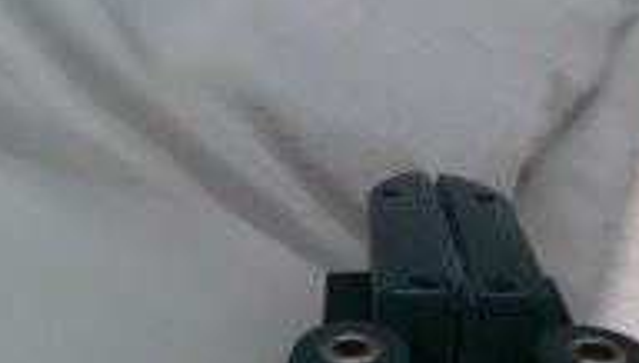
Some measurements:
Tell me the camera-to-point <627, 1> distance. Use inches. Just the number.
7.1

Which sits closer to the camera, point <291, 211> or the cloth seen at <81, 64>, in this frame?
point <291, 211>

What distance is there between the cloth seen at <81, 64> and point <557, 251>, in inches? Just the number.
4.5

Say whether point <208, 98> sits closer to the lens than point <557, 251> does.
no

